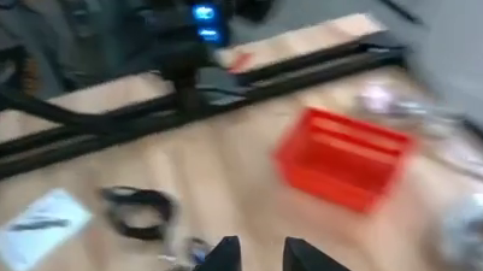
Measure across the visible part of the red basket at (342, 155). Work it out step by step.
Actual span ~ 11.7 cm
Edge pixels: (326, 199), (356, 120)
Apparent span = sqrt((356 - 326)**2 + (199 - 120)**2) = 85 px
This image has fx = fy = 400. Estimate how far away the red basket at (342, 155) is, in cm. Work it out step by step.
Depth = focal length * actual span / apparent span = 400 * 11.7 / 85 = 55.1 cm
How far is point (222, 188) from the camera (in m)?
0.553
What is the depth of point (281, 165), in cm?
51.0
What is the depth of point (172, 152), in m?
0.613
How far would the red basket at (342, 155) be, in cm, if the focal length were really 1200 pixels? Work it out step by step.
Depth = focal length * actual span / apparent span = 1200 * 11.7 / 85 = 165.2 cm
